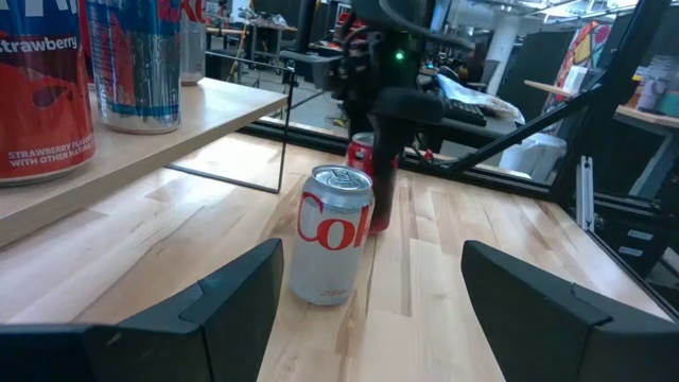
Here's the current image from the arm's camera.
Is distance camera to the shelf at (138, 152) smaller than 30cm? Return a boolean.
True
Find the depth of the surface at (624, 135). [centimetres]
Roughly 221.2cm.
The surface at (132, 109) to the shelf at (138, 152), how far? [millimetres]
Roughly 38mm.
